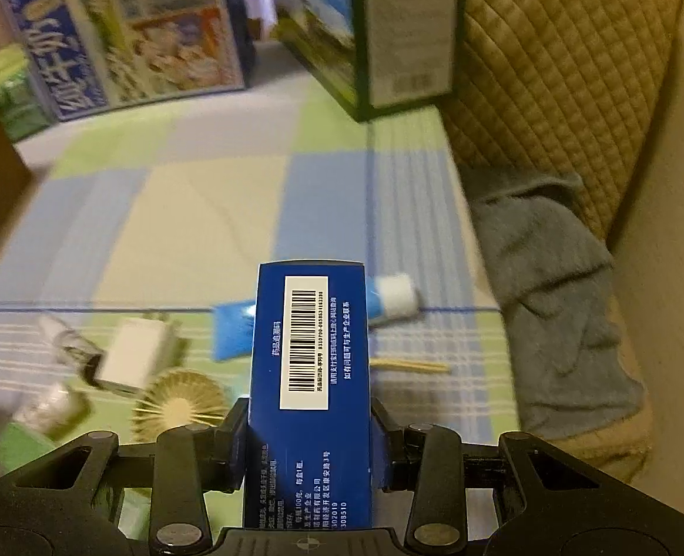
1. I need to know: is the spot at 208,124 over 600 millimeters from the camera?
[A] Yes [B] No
B
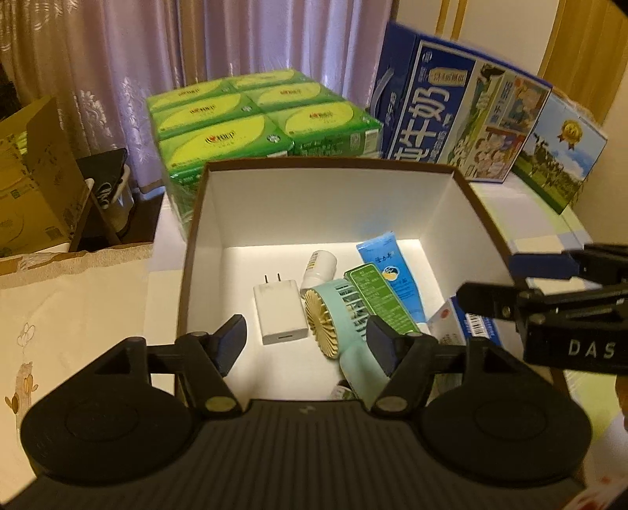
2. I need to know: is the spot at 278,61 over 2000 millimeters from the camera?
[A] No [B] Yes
A
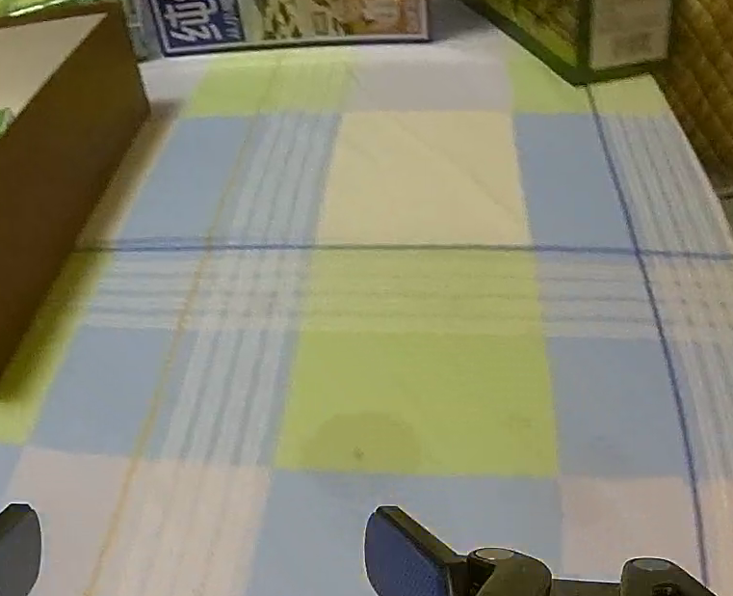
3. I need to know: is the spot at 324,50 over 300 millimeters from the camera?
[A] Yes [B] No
A
